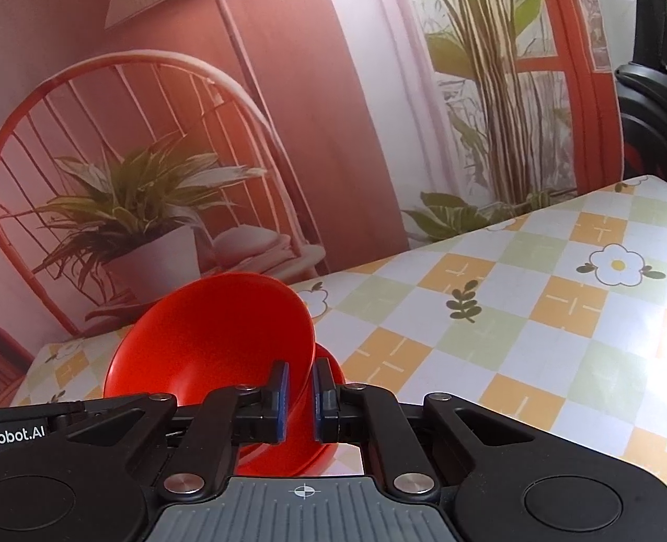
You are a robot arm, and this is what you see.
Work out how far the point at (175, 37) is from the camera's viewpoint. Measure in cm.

33.0 cm

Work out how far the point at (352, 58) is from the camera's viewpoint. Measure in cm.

39.1 cm

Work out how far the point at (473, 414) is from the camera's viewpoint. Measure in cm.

8.2 cm

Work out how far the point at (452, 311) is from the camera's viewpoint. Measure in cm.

31.8 cm

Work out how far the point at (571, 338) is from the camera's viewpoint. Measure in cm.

25.3 cm

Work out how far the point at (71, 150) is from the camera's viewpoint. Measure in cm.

36.4 cm

